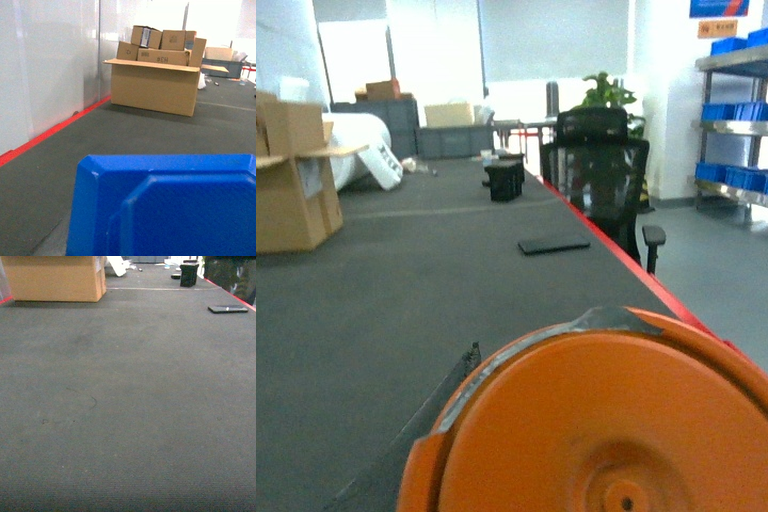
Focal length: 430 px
<question>what is distance of point (x=382, y=321) to the camera</question>
<answer>743mm</answer>
<question>what is distance of the orange cap located at (x=622, y=427) to the camera</question>
<answer>76mm</answer>
<question>Checking: how far is point (x=290, y=364) from my camera right now?</question>
<answer>624mm</answer>
<question>I need to know if point (x=330, y=239) is closer than 500mm to the camera. Answer yes or no.</question>
<answer>no</answer>
<question>Depth of point (x=465, y=286) from the viewer?</question>
<answer>871mm</answer>
